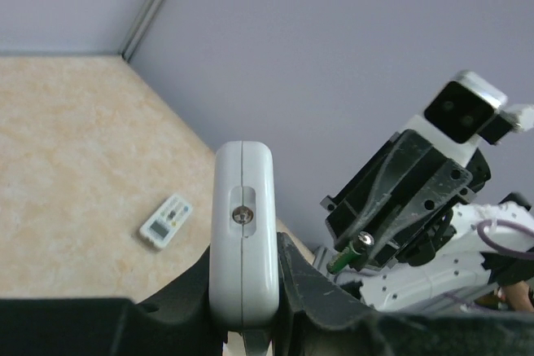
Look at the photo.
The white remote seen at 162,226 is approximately five centimetres in width.
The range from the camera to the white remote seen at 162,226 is fifty-eight centimetres.
